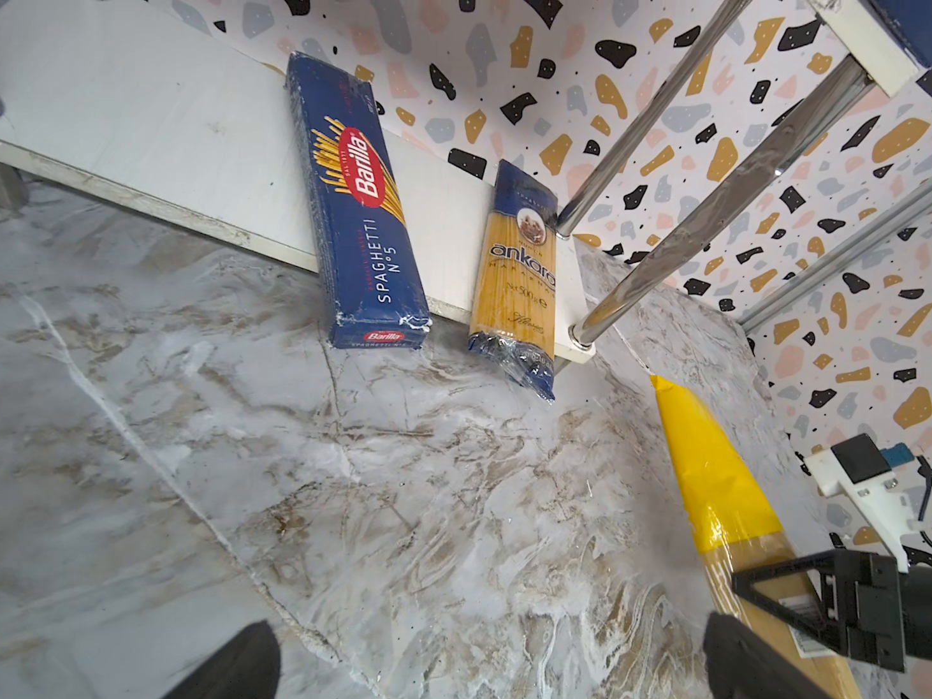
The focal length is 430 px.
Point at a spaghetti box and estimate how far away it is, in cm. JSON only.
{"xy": [368, 266], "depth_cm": 29.7}
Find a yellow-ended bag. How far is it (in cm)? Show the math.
Position in the image: (738, 530)
Opposite edges: (706, 569), (782, 532)
Size in pixels = sqrt((782 - 706)^2 + (569 - 532)^2) = 85 px
True size ≈ 6.8 cm
Distance from the camera = focal length * true size / size in pixels = 430 * 6.8 / 85 = 34.4 cm
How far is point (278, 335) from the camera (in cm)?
35.4
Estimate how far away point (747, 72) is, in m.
0.55
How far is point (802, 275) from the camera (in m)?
0.83
